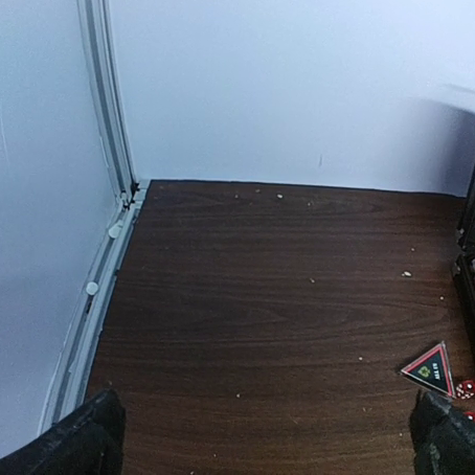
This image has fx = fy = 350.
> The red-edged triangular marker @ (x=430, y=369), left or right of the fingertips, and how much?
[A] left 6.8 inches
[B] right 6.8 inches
B
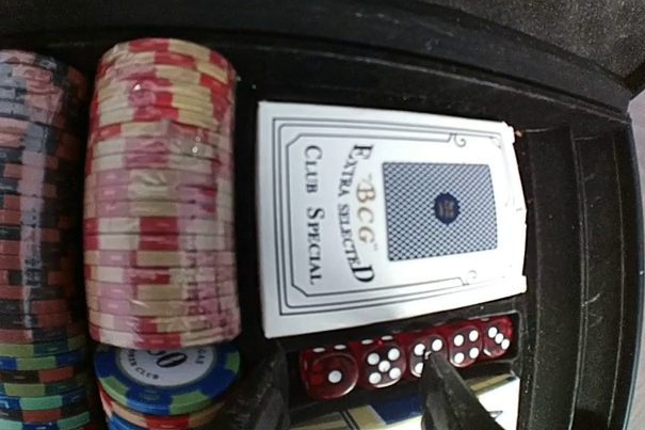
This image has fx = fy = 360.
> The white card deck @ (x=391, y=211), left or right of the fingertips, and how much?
right 0.4 inches
